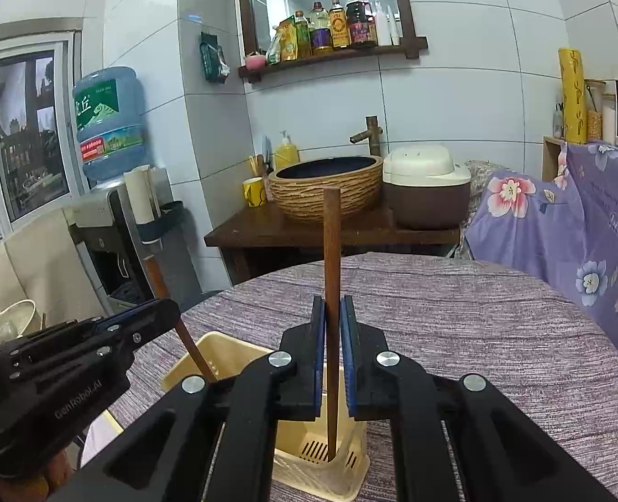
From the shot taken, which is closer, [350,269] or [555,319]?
[555,319]

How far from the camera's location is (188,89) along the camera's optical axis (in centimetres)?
76.8

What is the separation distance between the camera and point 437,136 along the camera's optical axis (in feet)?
3.115

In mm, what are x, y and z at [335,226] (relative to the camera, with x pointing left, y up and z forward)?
(-10, 9, 102)

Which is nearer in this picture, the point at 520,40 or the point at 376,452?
the point at 376,452

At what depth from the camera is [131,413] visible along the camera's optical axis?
0.298 meters

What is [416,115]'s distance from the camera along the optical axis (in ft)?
3.072

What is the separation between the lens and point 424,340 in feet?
1.174

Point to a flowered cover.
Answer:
(605, 258)

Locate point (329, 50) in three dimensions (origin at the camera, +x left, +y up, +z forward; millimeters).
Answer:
(-62, 734, 842)

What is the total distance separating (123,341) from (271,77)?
1.208 metres

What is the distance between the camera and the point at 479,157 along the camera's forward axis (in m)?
0.927

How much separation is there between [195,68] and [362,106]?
2.145 feet

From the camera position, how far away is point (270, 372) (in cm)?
7.0

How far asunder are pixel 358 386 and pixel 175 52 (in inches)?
40.93

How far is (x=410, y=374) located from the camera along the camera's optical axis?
6.6cm

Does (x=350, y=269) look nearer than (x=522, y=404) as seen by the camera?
No

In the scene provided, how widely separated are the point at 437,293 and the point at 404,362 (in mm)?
418
